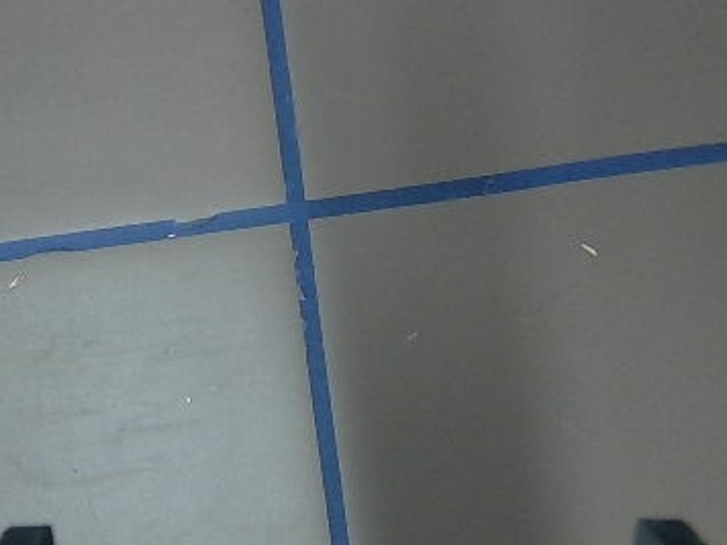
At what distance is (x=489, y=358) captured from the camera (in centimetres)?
51.2

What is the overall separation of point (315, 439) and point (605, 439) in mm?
155

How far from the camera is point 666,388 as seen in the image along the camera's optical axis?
520 millimetres

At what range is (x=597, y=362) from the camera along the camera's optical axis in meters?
0.516

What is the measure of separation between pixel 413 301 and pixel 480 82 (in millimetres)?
116

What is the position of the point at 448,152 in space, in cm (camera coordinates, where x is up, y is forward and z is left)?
(6.2, 49.9, -4.3)

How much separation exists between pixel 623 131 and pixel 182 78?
226 mm

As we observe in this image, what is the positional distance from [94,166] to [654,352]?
12.14 inches

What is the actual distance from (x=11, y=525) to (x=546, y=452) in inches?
11.53

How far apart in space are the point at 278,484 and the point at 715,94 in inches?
11.91

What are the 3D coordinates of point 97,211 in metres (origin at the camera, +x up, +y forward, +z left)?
(0.032, 0.490, 0.139)

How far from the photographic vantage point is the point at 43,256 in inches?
19.30

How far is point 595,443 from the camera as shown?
1.708ft

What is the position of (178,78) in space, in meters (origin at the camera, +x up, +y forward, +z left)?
(0.099, 0.486, 0.094)

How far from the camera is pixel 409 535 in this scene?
1.702ft

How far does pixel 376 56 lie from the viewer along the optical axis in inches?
19.35

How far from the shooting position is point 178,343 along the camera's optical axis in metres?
0.500

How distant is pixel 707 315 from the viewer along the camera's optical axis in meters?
0.517
